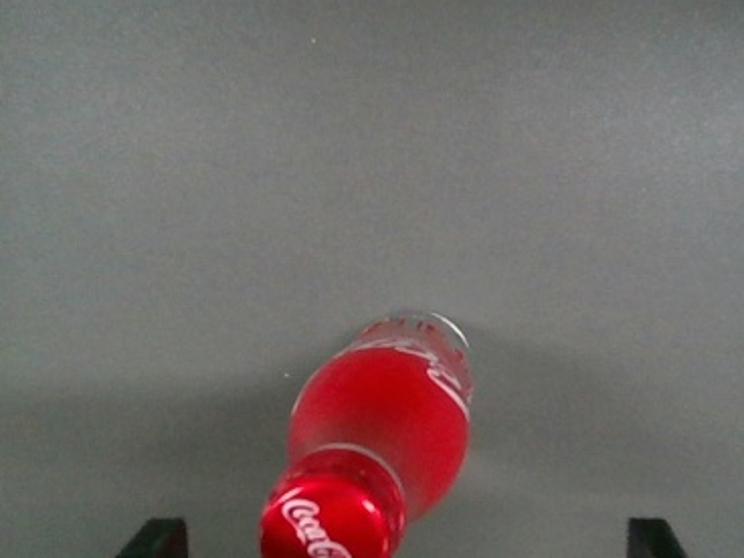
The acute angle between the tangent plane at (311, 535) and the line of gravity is 87 deg.
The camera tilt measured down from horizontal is 83 deg.
